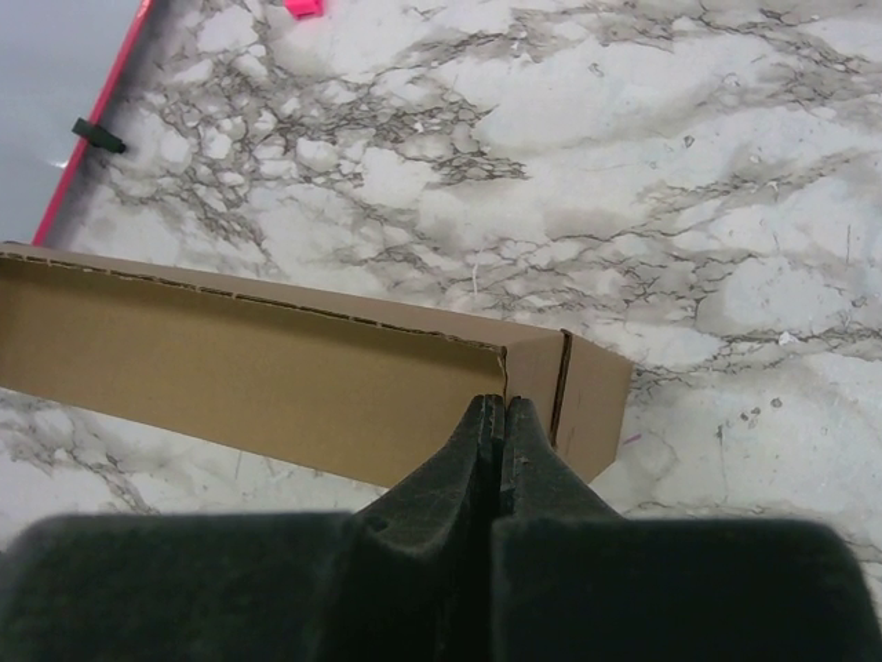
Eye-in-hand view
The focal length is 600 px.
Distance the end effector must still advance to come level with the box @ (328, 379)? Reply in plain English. 3.9 centimetres in the pointing direction.
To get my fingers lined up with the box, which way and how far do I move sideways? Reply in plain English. Probably 6.4 centimetres to the left.
